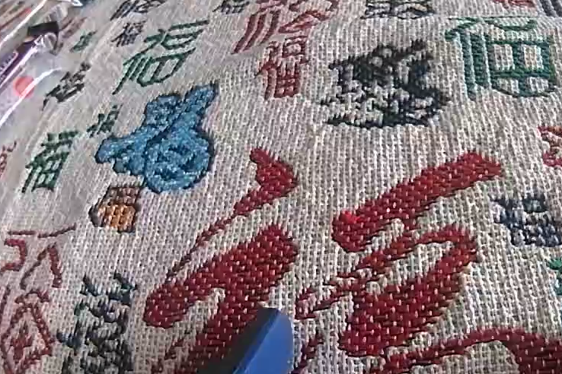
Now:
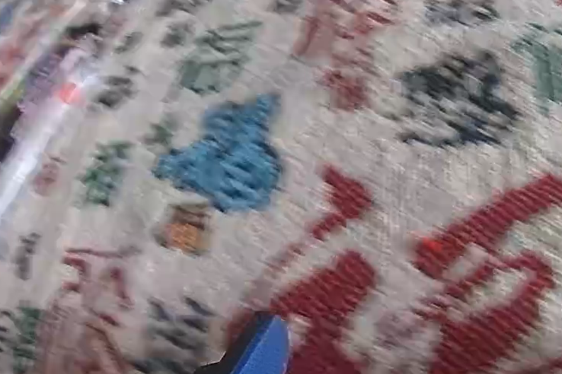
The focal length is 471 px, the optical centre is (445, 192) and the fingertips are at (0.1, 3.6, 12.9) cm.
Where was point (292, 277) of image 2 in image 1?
[216, 252]
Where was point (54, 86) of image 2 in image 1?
[11, 80]
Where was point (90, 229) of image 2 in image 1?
[32, 212]
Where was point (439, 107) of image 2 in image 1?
[369, 93]
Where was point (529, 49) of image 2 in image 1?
[462, 38]
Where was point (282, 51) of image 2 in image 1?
[224, 46]
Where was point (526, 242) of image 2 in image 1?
[449, 216]
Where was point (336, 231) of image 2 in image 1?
[261, 208]
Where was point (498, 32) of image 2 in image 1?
[432, 24]
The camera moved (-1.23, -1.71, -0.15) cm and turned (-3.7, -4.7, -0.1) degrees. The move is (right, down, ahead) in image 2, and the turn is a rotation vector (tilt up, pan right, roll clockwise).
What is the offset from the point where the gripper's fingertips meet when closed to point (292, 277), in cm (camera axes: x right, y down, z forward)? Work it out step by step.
Same point in image 1: (216, 252)
Lens distortion: noticeable, but triangulation still works here
Without the rotation = (216, 252) rotated by (3.7, 4.7, 0.1) degrees = (263, 219)
Disparity in y = 219 − 277 = -58 px
Pixels from centre = 219 − 192 = 27 px
Depth = (focal length × move down − pixels from centre × move ahead) / disparity = (471 × (-1.71) − 27 × (-0.15)) / (-58) = (-805.41 − (-4.05)) / (-58) = -801.36 / (-58) = 13.8 cm
Right of the camera ≈ -4.7 cm
Down from the camera ≈ 2.6 cm
Offset = (right, down, depth) − fingertips = (-4.7, 2.6, 13.8) − (0.1, 3.6, 12.9) = (-4.8, -1.0, 0.9) cm
Between the fingers? maybe
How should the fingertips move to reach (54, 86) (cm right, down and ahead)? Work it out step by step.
Same point in image 1: (11, 80)
Lens distortion: too large to triangulate
Depth ≈ 20.1 cm
Right of the camera ≈ -23.1 cm
Down from the camera ≈ -6.3 cm
Offset = (right, down, depth) − fingertips = (-23.1, -6.3, 20.1) − (0.1, 3.6, 12.9) = (-23.2, -9.9, 7.2) cm
Between the fingers? no
